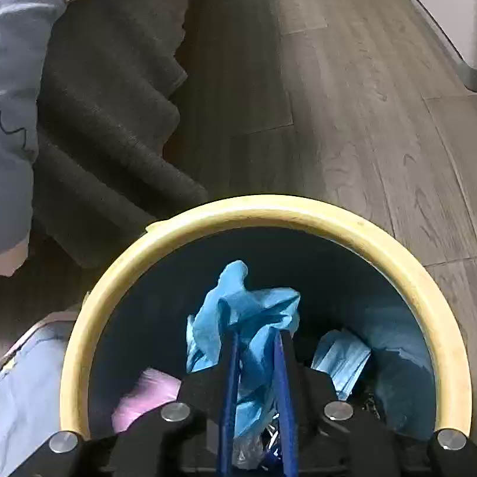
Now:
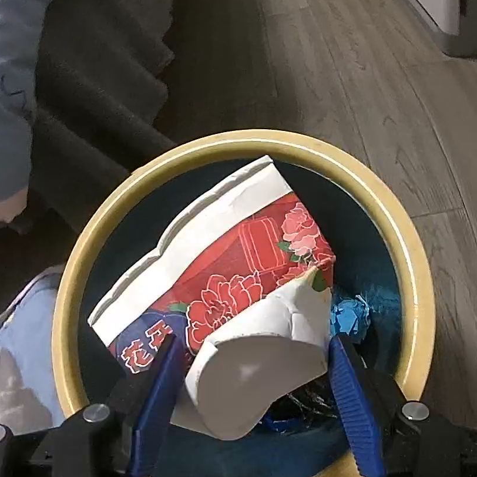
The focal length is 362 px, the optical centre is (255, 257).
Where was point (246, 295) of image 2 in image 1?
hidden
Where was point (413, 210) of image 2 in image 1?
[430, 257]
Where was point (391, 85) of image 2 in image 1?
[412, 119]
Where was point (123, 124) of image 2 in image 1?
[133, 157]
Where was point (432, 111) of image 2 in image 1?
[452, 150]
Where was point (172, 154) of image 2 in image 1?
[188, 217]
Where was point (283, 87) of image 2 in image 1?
[299, 114]
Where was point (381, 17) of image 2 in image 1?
[402, 43]
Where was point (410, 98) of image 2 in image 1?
[431, 135]
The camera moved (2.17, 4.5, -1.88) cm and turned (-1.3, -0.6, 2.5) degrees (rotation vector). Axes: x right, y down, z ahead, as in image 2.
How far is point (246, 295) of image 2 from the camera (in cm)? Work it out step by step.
Match in image 1: hidden, so can't triangulate
Depth ~ 12.2 cm
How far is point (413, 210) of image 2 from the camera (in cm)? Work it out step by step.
Match in image 1: (430, 257)
Lens distortion: too large to triangulate
Depth ~ 45.9 cm
